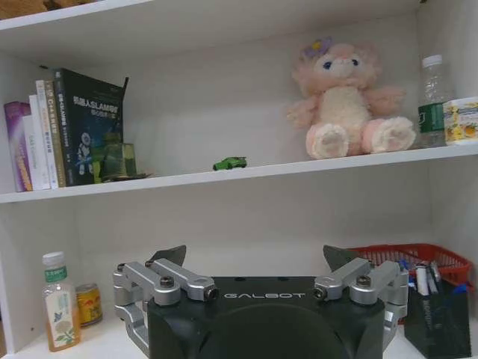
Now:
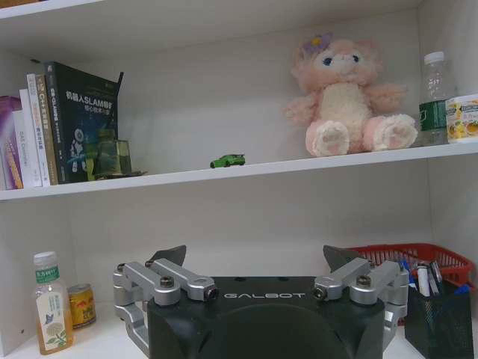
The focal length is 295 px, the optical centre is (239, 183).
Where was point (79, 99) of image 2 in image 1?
[86, 104]
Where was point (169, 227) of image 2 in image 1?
[174, 228]
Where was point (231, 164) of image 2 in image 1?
[234, 166]
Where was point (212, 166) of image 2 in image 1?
[215, 168]
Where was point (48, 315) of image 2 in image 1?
[56, 314]
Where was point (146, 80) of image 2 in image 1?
[150, 84]
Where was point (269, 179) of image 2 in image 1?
[271, 181]
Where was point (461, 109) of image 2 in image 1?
[458, 112]
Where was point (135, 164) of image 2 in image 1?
[140, 166]
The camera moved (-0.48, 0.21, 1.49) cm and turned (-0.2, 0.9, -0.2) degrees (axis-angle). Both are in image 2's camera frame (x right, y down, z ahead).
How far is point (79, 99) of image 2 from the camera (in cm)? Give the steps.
Same point in image 1: (86, 104)
Lens distortion: small
Corrected for the turn = (86, 104) rotated by (0.2, -0.9, 0.2) degrees = (80, 102)
Parallax in y = 102 - 99 = 3 px, too small to triangulate
Estimated depth ≈ 66.5 cm
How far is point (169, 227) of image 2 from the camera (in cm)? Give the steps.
Same point in image 1: (174, 228)
Lens distortion: small
Corrected for the turn = (174, 228) rotated by (0.2, -0.9, 0.2) degrees = (169, 227)
Parallax in x = 169 - 169 = 0 px, too small to triangulate
Estimated depth ≈ 79.4 cm
